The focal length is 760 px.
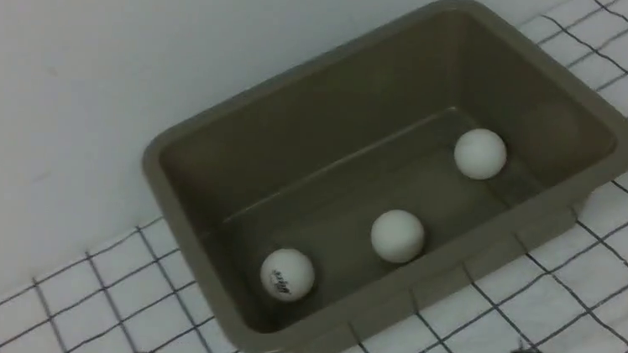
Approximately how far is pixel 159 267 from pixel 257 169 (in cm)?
11.0

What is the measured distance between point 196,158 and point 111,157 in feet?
0.223

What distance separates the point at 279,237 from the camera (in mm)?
597

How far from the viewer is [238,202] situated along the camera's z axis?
0.619 meters

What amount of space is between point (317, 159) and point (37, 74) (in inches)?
8.99

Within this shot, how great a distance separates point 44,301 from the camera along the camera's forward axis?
23.30 inches

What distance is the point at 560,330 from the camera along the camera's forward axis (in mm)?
502

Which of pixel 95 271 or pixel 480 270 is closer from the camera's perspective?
pixel 480 270

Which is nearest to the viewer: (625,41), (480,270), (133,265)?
(480,270)

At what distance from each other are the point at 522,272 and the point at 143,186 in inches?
11.90

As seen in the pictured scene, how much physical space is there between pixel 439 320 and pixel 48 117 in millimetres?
311

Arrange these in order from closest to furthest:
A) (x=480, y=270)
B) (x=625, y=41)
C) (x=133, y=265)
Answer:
(x=480, y=270)
(x=133, y=265)
(x=625, y=41)

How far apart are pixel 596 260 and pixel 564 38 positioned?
243 mm

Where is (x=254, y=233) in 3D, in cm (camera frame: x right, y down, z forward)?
(-4.7, 4.6, 60.4)

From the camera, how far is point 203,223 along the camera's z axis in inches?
22.69

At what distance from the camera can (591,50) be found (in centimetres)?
67.4

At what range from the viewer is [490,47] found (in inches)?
23.63

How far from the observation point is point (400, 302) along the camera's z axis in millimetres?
482

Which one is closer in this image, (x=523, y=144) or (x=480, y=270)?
(x=480, y=270)

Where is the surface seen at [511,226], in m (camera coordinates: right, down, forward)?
(0.119, 0.030, 0.456)

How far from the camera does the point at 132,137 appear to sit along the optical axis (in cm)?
58.8

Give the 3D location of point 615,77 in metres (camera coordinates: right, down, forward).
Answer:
(0.255, -0.083, 0.648)
